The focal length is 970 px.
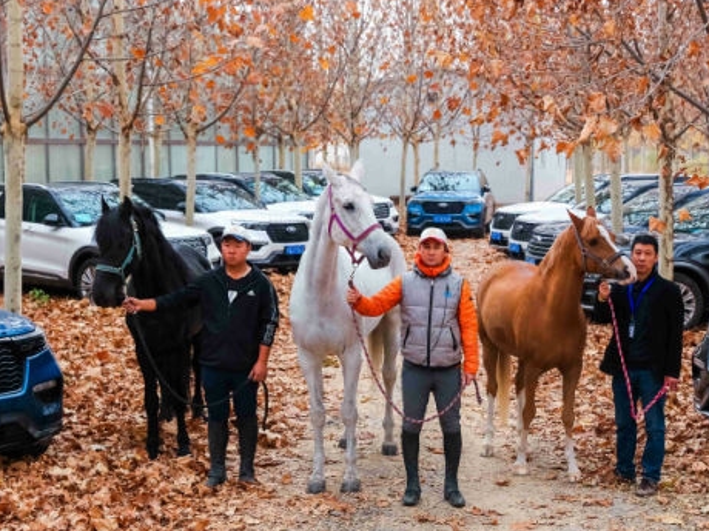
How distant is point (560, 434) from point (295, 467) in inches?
96.9

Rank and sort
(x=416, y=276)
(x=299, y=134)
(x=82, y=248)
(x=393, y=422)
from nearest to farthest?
(x=416, y=276) → (x=393, y=422) → (x=82, y=248) → (x=299, y=134)

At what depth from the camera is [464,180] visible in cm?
2875

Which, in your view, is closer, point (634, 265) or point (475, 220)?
point (634, 265)

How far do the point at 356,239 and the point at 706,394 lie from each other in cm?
321

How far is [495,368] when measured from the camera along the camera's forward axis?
8.17 metres

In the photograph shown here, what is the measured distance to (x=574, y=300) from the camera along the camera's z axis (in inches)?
274

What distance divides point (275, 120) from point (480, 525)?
72.2 feet

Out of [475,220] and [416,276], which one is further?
[475,220]

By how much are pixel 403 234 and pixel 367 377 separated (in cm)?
1713

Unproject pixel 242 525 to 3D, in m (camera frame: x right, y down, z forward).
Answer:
(-0.70, 1.63, 6.09)

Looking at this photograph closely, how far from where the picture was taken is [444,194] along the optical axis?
27.2 metres

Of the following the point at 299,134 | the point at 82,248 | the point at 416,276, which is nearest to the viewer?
the point at 416,276

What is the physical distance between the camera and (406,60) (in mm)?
26921

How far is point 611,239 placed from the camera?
6743 mm

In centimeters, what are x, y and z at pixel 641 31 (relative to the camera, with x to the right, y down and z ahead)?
(427, -348, 1436)

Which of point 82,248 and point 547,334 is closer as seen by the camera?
point 547,334

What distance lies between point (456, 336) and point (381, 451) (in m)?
1.92

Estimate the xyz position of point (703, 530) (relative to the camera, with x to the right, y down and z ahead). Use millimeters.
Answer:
(2166, 1645, 5981)

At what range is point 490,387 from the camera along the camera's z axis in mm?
8130

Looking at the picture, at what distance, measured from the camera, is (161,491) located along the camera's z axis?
21.7 feet

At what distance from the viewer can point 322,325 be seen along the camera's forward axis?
266 inches

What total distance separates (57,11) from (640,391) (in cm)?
1649
